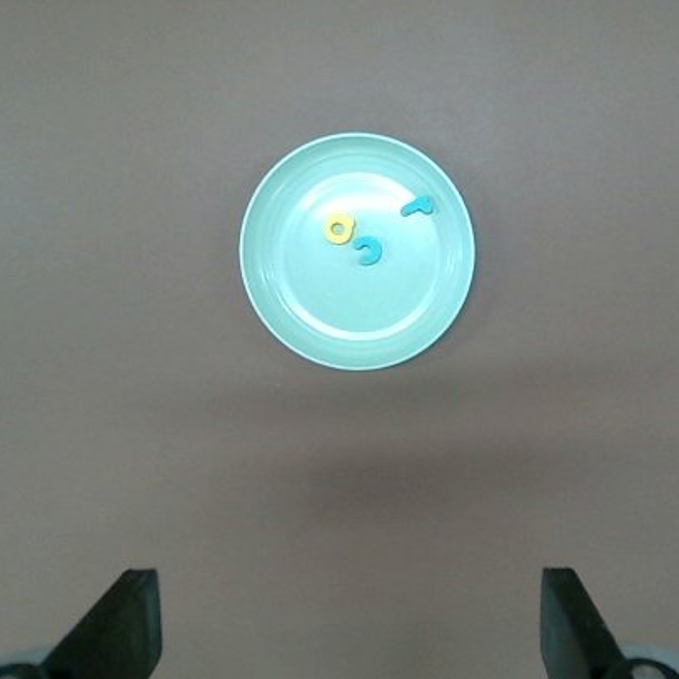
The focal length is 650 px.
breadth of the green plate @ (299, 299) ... 8 in
